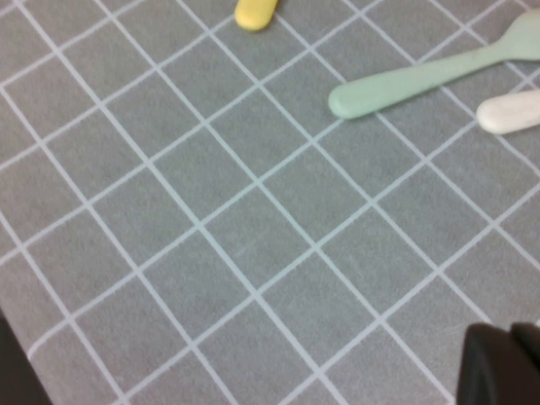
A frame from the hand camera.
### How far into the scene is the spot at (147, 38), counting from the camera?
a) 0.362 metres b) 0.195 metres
a)

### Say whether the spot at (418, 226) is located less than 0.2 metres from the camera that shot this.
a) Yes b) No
b)

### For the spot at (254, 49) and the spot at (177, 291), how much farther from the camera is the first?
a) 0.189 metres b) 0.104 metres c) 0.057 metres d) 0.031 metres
c)

